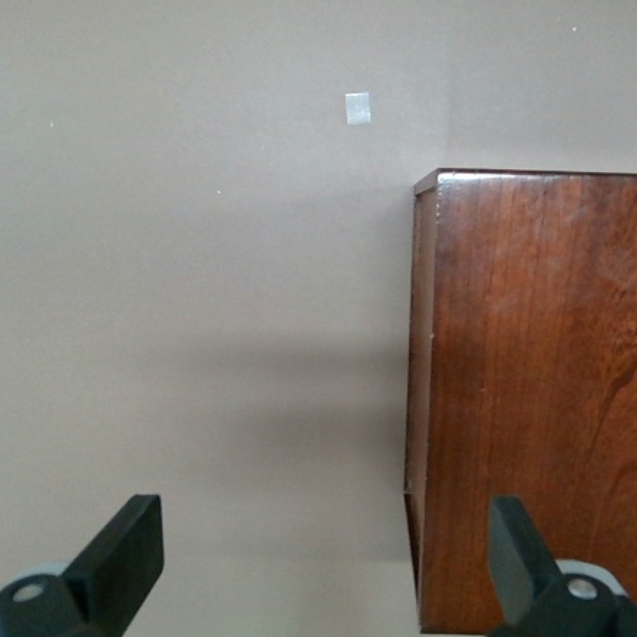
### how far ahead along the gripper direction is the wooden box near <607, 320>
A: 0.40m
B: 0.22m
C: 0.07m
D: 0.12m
B

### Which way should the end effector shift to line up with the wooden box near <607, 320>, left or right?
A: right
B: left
A

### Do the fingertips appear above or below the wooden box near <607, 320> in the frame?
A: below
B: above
A

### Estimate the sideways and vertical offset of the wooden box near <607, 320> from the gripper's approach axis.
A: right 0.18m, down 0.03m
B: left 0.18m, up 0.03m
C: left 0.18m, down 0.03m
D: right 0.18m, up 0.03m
D

